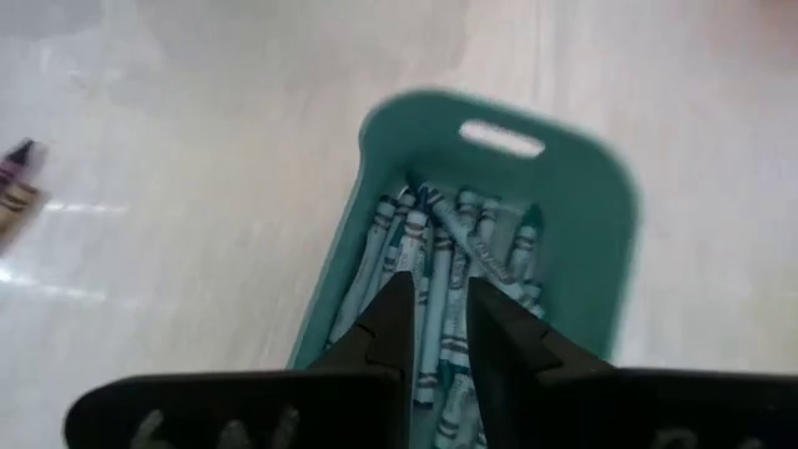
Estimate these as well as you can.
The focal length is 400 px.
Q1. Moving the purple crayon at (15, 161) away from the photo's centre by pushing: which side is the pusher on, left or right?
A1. Right

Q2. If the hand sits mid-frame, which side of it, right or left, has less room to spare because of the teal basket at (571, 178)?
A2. Right

